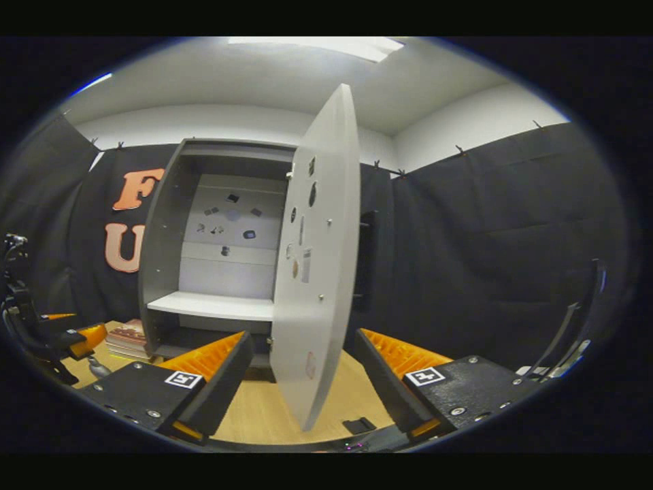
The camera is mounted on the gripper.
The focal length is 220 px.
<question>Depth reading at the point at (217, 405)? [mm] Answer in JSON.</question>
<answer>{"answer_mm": 63}</answer>
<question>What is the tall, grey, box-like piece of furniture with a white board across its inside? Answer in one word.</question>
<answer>Cabinet</answer>
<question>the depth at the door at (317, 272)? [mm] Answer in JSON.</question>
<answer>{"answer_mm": 250}</answer>
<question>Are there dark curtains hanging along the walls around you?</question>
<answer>Yes, black ones.</answer>
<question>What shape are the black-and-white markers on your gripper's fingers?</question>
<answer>Roughly square</answer>
